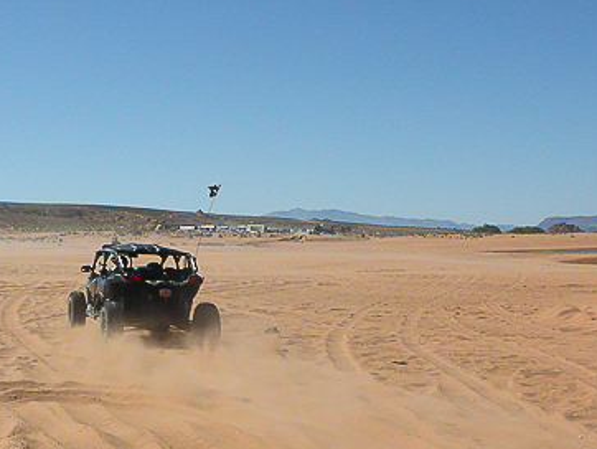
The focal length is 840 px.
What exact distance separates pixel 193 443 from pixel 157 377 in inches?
134

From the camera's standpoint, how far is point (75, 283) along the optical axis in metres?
24.4

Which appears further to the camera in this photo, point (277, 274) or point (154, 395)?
point (277, 274)

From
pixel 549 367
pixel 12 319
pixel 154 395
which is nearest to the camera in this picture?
pixel 154 395

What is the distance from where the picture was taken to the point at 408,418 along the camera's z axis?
335 inches

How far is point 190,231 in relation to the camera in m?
79.8

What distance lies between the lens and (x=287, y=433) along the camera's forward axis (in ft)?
24.3

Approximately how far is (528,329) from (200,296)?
837 cm

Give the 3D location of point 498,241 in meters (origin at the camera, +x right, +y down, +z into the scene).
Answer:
(13.57, 1.52, 62.51)

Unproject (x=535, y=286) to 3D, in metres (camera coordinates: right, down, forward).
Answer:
(6.68, 1.92, 25.95)

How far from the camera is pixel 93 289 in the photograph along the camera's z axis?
13.1 m

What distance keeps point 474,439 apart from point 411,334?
7.14 meters

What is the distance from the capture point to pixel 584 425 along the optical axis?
8.74 meters

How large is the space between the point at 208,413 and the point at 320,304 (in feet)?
38.8

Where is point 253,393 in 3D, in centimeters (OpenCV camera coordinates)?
(-51, 190, 937)

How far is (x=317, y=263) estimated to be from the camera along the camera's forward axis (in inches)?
1470

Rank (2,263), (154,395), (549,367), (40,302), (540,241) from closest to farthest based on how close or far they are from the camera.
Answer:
1. (154,395)
2. (549,367)
3. (40,302)
4. (2,263)
5. (540,241)

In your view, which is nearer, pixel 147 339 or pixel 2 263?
pixel 147 339

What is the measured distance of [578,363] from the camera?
1210 centimetres

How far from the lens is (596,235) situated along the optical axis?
71.2 m

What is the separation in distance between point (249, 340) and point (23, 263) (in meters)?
25.5

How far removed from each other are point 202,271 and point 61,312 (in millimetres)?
15886

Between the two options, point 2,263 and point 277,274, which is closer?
point 277,274
